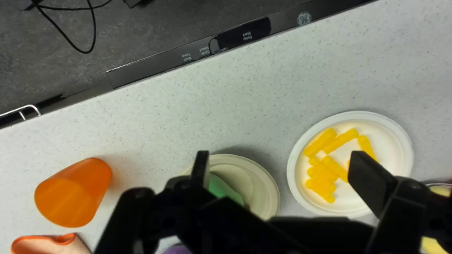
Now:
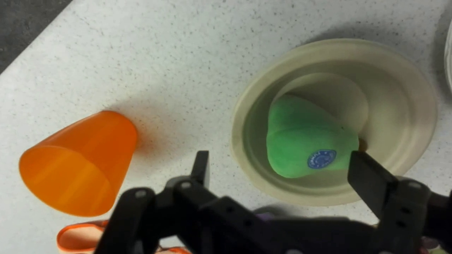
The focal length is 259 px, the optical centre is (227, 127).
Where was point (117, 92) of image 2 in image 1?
[107, 148]
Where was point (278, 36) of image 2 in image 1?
[211, 142]
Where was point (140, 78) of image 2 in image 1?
[125, 144]
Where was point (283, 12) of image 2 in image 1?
[215, 132]
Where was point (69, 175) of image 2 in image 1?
[59, 197]
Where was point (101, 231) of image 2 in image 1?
[54, 244]
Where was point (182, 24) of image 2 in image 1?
[160, 123]
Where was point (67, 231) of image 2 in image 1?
[21, 241]
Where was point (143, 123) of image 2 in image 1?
[118, 170]
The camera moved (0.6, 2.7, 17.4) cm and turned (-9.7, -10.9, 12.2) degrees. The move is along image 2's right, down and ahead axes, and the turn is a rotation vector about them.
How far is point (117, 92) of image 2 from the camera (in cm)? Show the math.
In image 1: (107, 148)
Lens distortion: small
Corrected for the turn = (107, 148) rotated by (9.7, 10.9, -12.2) degrees = (165, 122)
Shift in x = 165 − 117 = 48 px
Pixels from centre = 165 − 227 = -62 px
Depth = (focal length × move right − pixels from centre × move ahead) / shift = (259 × 0.6 − (-62) × 17.4) / 48 = (155.4 − (-1078.8)) / 48 = 1234.2 / 48 = 25.7 cm
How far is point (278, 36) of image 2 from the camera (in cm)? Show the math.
In image 1: (211, 142)
Lens distortion: small
Corrected for the turn = (211, 142) rotated by (9.7, 10.9, -12.2) degrees = (259, 96)
Shift in y = 96 − 36 = 60 px
Pixels from centre = 96 − 127 = -31 px
Depth = (focal length × move down − pixels from centre × move ahead) / shift = (259 × 2.7 − (-31) × 17.4) / 60 = (699.3 − (-539.4)) / 60 = 1238.7 / 60 = 20.6 cm
